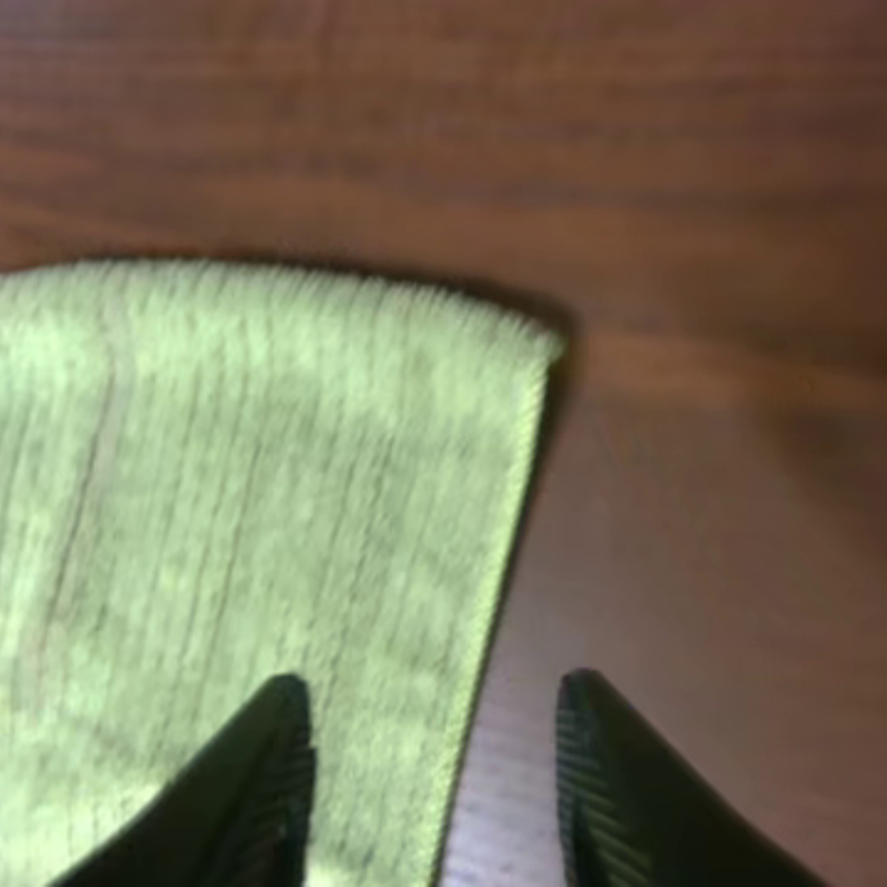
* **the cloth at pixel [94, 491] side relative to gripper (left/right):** Left.
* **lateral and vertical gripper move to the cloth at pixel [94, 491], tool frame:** 3.8 inches to the left, 1.6 inches down.
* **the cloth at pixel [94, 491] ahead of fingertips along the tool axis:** 5.3 inches.
